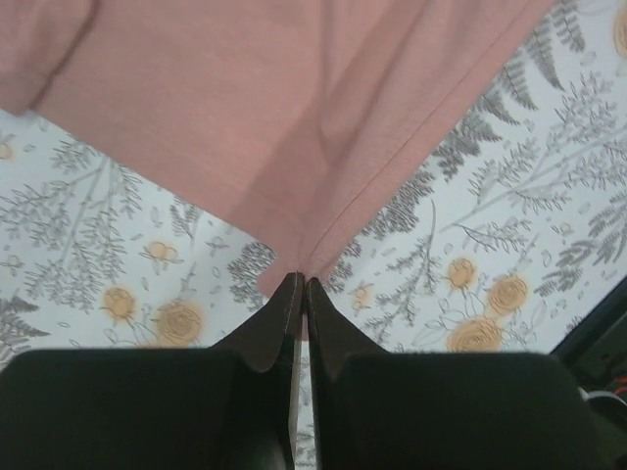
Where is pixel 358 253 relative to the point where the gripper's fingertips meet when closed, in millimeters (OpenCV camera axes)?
(34, -9, 93)

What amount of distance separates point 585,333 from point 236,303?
0.251 m

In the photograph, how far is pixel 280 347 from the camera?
0.080 m

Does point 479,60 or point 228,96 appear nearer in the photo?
point 479,60

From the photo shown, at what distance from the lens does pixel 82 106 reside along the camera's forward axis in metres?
0.203

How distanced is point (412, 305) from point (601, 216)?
0.135 metres

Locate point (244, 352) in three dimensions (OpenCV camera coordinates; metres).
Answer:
(-0.012, 0.023, 0.077)

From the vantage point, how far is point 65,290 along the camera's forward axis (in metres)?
0.236

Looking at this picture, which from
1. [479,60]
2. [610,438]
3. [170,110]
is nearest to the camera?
[479,60]

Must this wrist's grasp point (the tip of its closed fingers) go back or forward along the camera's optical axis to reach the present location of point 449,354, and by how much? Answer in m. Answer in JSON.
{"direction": "back", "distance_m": 0.115}

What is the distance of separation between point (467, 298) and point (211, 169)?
0.610 feet

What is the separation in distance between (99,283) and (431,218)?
0.210m

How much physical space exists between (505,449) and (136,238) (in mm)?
232

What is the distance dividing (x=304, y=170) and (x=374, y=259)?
7.3cm

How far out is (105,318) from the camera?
244 millimetres

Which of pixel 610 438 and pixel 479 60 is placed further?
pixel 610 438

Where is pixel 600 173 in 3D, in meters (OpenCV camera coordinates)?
(0.185, -0.041, 0.238)

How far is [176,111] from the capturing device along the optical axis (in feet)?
0.684

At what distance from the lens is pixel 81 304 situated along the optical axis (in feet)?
0.785

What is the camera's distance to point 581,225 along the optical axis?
0.248 meters

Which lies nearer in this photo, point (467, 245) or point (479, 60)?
point (479, 60)

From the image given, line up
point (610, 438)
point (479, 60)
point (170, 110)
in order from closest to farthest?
point (479, 60) → point (170, 110) → point (610, 438)

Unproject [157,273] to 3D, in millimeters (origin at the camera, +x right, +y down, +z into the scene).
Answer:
(-92, 22, 237)

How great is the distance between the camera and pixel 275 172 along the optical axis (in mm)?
222

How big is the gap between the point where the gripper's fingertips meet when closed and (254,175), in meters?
0.095

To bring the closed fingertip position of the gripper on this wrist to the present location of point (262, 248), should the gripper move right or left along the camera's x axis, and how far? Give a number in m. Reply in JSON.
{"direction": "left", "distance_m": 0.026}

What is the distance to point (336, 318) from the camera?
10.0 centimetres
